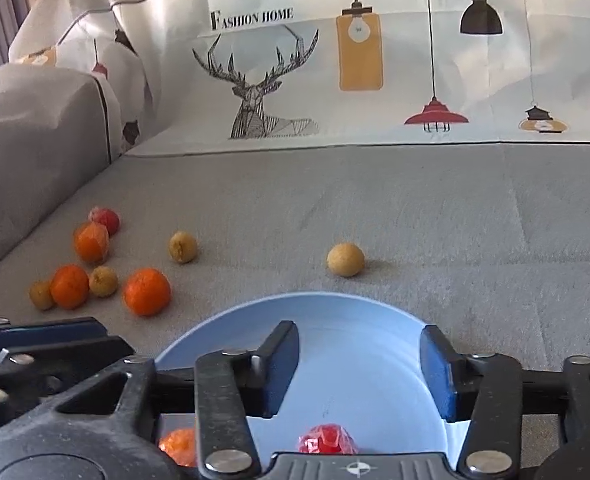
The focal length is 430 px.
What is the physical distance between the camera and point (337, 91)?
0.59 metres

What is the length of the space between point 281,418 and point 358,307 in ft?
0.28

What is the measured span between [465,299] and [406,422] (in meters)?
0.11

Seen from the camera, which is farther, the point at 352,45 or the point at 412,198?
the point at 352,45

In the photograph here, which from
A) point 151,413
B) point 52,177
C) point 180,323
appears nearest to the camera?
point 151,413

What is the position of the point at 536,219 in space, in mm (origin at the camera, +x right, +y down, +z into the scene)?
(207, -17, 344)

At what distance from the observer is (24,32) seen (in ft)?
2.08

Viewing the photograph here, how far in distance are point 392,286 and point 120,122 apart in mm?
447

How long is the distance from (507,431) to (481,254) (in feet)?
0.94

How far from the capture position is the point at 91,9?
0.62 m

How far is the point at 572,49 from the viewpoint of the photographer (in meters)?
0.47

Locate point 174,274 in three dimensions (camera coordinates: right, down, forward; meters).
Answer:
(-0.105, 0.030, 0.378)

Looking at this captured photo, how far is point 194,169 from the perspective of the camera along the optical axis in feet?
1.75

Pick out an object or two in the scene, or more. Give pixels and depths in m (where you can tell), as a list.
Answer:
- pale blue plate (364, 324): 0.274 m
- white printed band (423, 58)
- sofa seat (541, 247): 0.316 m

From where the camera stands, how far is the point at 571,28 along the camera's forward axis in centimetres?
46.3

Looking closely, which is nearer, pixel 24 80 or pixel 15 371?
pixel 15 371

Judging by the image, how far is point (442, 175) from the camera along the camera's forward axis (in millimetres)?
429

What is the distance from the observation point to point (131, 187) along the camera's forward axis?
0.52 m
